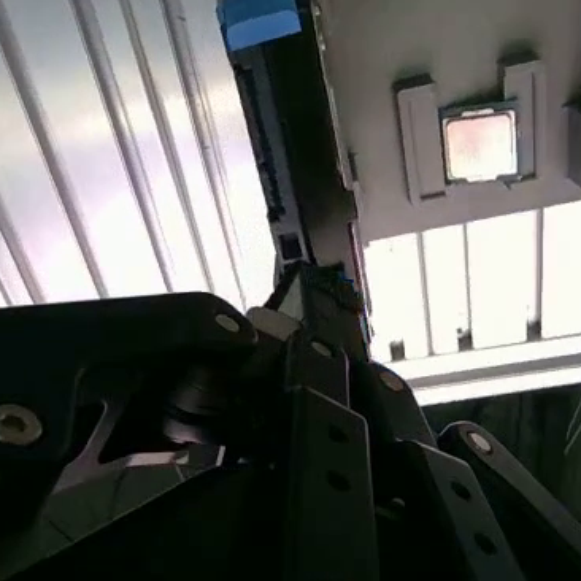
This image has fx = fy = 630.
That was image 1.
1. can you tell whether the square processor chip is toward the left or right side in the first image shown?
right
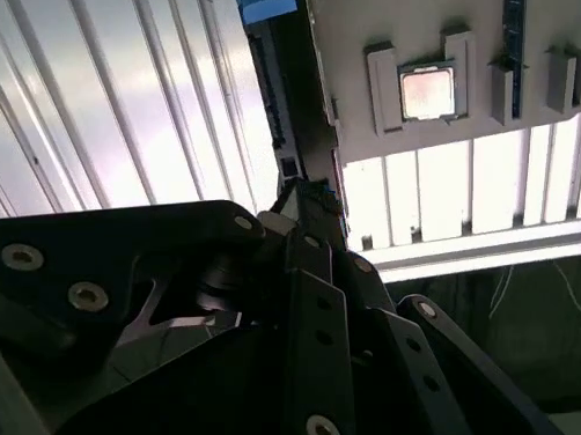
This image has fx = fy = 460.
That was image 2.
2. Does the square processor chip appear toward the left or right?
right
